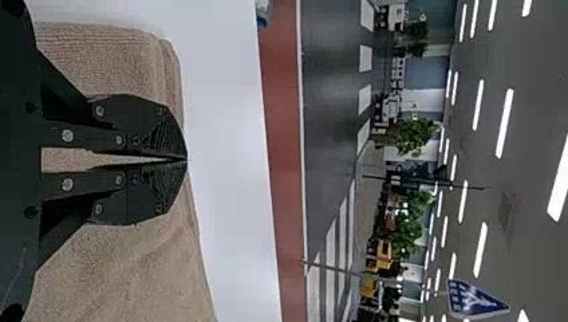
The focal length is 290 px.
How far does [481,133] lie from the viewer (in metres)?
6.577

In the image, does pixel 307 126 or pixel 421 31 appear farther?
pixel 421 31

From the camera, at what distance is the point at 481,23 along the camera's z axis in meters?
7.524

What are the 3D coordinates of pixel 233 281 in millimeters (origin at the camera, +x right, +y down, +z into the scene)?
(-78, 189, 451)

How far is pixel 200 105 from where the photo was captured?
34.6 centimetres

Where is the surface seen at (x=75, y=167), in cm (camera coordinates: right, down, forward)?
(-15.6, 0.5, 21.5)

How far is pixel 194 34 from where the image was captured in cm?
32.8

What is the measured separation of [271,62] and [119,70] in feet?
7.267

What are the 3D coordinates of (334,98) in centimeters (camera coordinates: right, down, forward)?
(73.9, -90.3, 428.3)

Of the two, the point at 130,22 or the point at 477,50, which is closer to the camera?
the point at 130,22

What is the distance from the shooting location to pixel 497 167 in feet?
17.621

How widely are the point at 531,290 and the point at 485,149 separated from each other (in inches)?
130.12

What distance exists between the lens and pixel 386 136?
8.533m

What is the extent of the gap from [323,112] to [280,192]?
1495 mm

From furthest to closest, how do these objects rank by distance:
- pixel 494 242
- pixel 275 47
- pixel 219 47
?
1. pixel 494 242
2. pixel 275 47
3. pixel 219 47

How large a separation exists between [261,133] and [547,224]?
14.693ft

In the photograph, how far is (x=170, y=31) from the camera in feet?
0.971

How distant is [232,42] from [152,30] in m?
0.138

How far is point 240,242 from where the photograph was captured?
461 millimetres

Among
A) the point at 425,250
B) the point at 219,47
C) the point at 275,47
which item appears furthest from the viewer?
the point at 425,250

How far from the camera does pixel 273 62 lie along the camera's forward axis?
2.380m

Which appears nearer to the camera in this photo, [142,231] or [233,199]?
[142,231]

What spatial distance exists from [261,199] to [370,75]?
771.9cm
